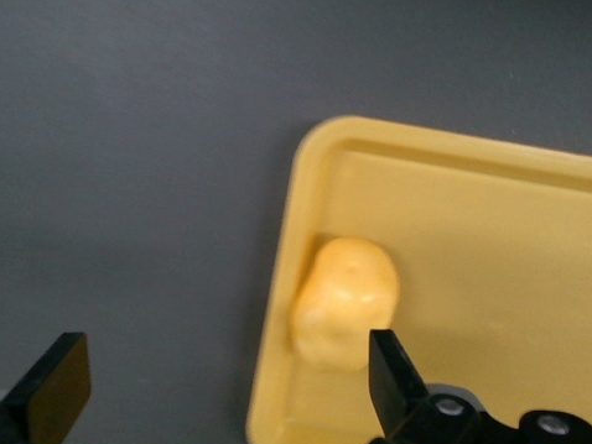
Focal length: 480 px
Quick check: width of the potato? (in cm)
6.4 cm

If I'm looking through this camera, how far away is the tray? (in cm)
34.2 cm

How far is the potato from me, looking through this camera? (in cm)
31.1 cm

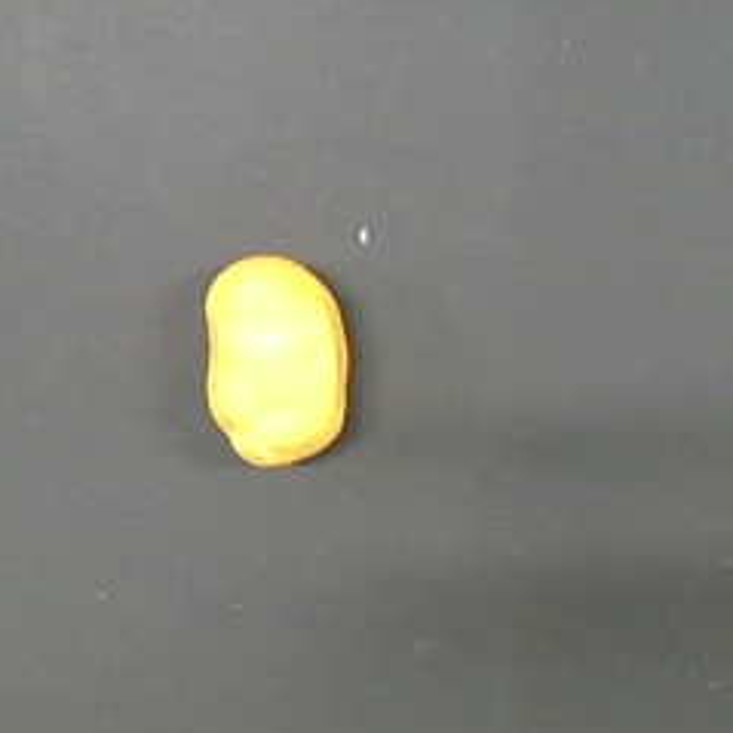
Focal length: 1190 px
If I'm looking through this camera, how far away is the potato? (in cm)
51.2 cm

